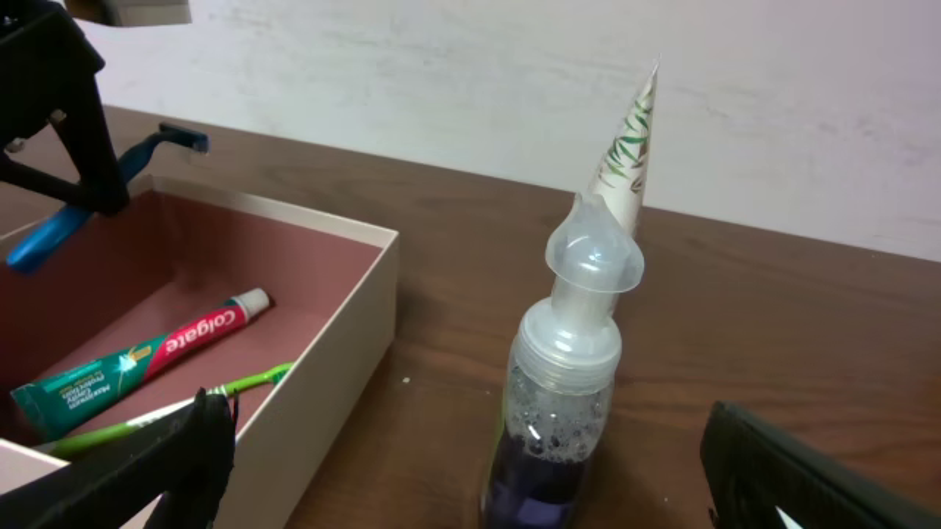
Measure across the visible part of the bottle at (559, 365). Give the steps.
True span ≈ 4.0 cm
Edge pixels: (510, 353), (614, 379)
Apparent span = √((614 - 510)² + (379 - 353)²) = 107 px
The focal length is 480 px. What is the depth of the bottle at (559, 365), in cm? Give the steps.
Distance from the camera = focal length · true span / apparent span = 480 · 4.0 / 107 = 17.9 cm
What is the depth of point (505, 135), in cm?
57.7
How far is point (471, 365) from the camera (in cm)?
34.2
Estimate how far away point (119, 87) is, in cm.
64.4
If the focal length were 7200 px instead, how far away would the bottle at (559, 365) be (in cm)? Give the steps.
Distance from the camera = focal length · true span / apparent span = 7200 · 4.0 / 107 = 269.2 cm
